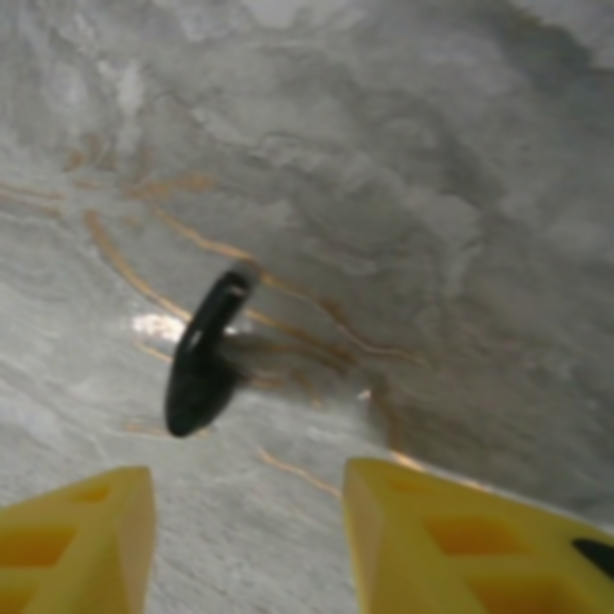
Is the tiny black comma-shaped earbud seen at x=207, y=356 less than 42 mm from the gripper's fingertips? yes
